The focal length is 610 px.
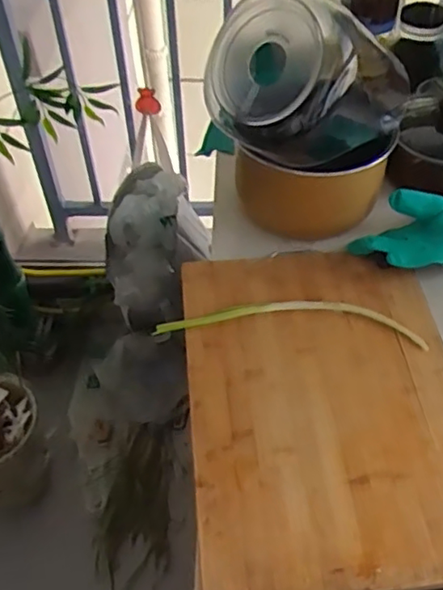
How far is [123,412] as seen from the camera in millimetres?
1454

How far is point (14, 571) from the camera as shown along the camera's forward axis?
53.64 inches

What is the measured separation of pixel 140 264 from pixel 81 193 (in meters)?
0.450

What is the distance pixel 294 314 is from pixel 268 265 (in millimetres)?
88

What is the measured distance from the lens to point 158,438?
1.487 meters

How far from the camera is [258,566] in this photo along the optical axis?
1.849ft

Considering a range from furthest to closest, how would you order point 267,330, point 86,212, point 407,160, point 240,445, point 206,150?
point 86,212 > point 206,150 > point 407,160 > point 267,330 > point 240,445

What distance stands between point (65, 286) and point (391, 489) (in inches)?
43.65

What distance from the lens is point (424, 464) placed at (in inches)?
24.62

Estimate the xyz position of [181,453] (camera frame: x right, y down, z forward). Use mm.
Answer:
(-96, 384, 1458)

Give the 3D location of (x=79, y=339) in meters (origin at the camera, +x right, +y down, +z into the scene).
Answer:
(-0.390, 0.123, 1.702)

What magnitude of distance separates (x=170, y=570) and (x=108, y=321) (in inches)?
25.99

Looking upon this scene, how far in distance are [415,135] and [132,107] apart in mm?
590

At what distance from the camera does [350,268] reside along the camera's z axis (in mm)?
801

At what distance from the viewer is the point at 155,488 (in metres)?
1.401

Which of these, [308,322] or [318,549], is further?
[308,322]

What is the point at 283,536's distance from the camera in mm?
582

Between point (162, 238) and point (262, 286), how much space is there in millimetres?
492

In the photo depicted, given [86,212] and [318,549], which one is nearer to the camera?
[318,549]

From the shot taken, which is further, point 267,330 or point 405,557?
point 267,330

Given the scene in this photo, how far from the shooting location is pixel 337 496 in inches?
23.84

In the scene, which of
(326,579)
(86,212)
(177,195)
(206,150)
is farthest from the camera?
(86,212)

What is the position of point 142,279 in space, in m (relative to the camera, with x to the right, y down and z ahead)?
(-0.155, -0.030, 1.214)
